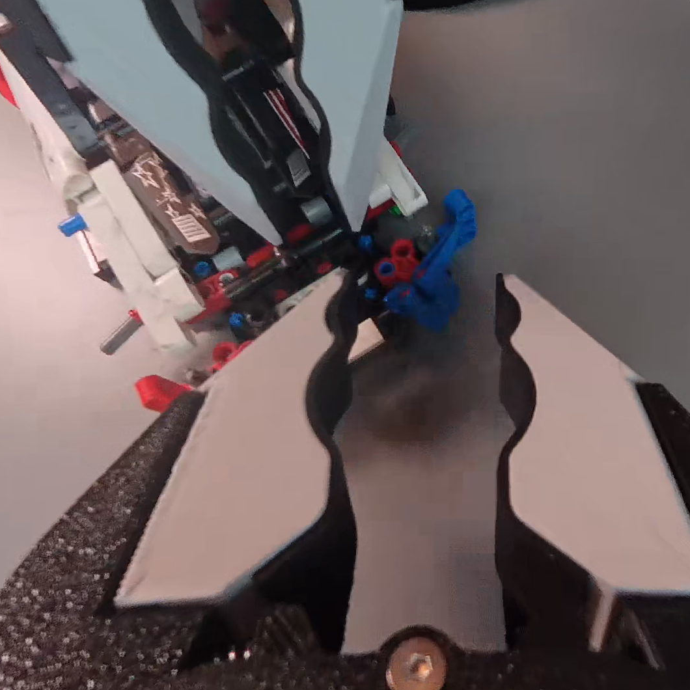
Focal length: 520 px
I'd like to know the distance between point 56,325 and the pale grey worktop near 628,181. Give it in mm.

Approximately 218 millimeters

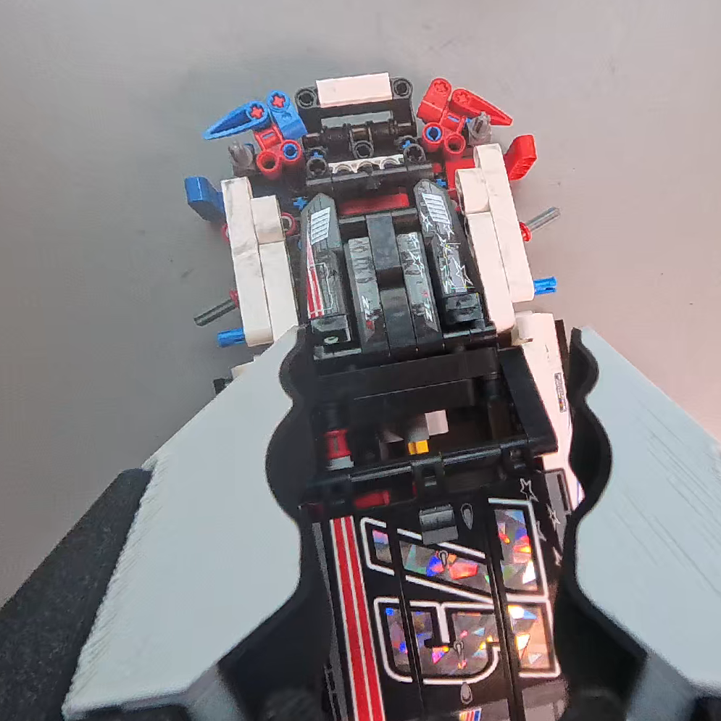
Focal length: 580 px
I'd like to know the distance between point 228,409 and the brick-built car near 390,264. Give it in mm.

Approximately 84 millimeters

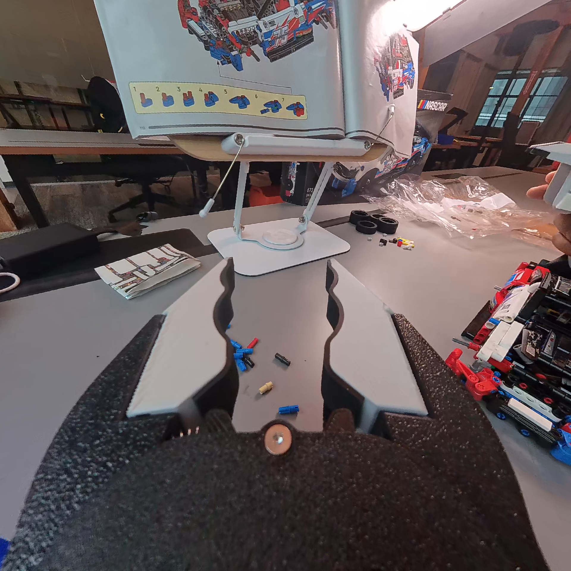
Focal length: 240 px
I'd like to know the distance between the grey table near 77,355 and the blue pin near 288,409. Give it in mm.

Approximately 196 millimeters

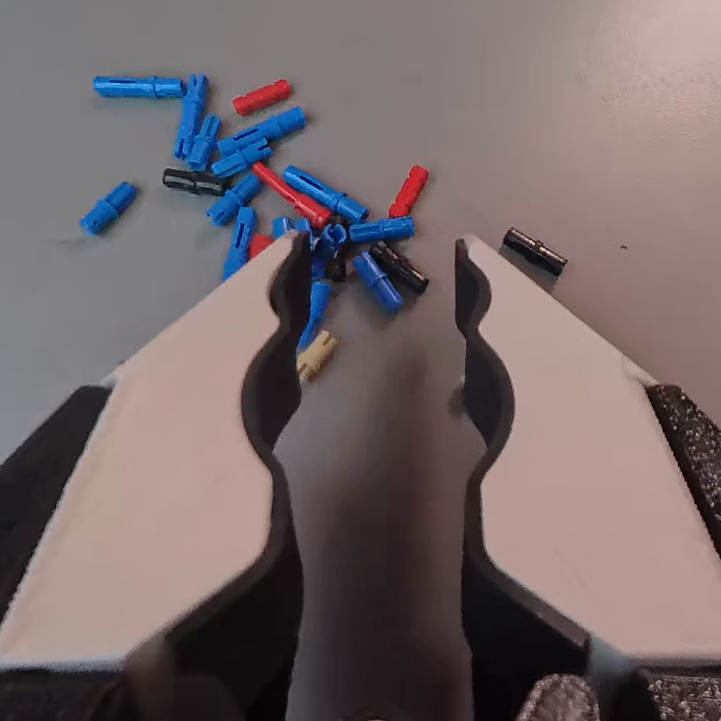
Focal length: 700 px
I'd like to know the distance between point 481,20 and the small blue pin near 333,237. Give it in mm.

Approximately 79 millimeters

